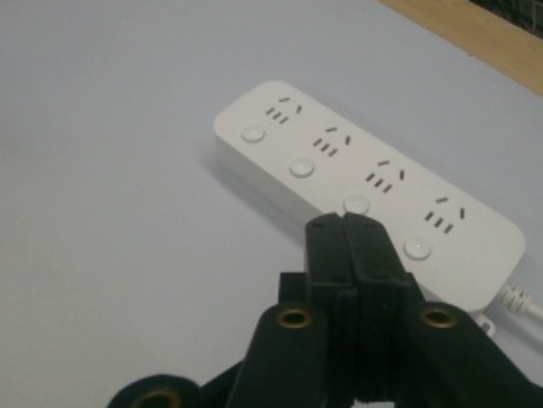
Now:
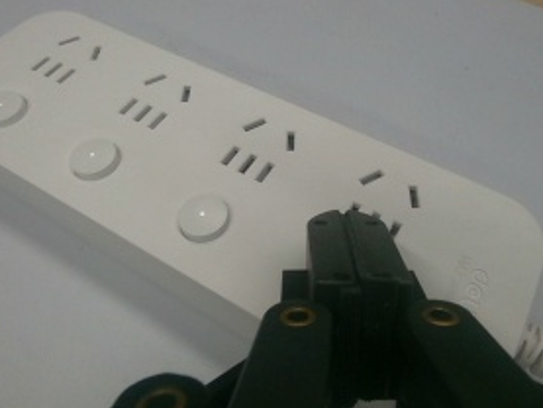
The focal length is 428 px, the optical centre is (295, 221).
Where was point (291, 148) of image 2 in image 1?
[401, 178]
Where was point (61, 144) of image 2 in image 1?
[284, 157]
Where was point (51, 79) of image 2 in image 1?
[276, 121]
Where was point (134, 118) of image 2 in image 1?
[320, 149]
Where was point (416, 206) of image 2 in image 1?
[462, 218]
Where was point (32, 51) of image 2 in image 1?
[265, 103]
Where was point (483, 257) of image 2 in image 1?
[491, 247]
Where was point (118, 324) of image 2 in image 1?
[295, 253]
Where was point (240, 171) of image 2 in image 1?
[375, 186]
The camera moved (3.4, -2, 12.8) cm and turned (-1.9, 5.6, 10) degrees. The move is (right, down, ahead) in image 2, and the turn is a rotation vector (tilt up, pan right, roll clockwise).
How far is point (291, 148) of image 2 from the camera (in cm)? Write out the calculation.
In image 1: (401, 178)
Lens distortion: small
Corrected for the turn = (401, 178) rotated by (1.9, -5.6, -10) degrees = (348, 151)
Parallax in x = 348 - 291 = 57 px
Pixels from centre = 348 - 295 = 53 px
Depth = (focal length * move right - pixels from centre * move ahead) / parallax = (428 * 3.4 - 53 * 12.8) / 57 = (1455.2 - 678.4) / 57 = 776.8 / 57 = 13.6 cm
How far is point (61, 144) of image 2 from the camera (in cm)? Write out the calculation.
In image 1: (284, 157)
Lens distortion: small
Corrected for the turn = (284, 157) rotated by (1.9, -5.6, -10) degrees = (230, 148)
Parallax in x = 230 - 61 = 169 px
Pixels from centre = 230 - 295 = -65 px
Depth = (focal length * move right - pixels from centre * move ahead) / parallax = (428 * 3.4 - (-65) * 12.8) / 169 = (1455.2 - (-832)) / 169 = 2287.2 / 169 = 13.5 cm
